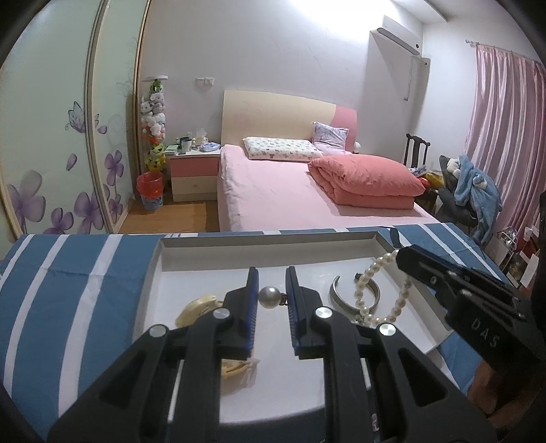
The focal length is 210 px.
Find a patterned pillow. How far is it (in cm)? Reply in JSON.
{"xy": [280, 149], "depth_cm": 167.8}
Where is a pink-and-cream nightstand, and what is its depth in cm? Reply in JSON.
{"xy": [195, 177], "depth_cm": 172.7}
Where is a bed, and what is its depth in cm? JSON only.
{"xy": [273, 191], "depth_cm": 119.7}
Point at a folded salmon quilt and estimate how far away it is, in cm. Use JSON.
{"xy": [369, 180], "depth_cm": 107.9}
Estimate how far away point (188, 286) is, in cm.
22.0
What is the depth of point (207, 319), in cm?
7.3
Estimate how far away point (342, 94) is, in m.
1.94
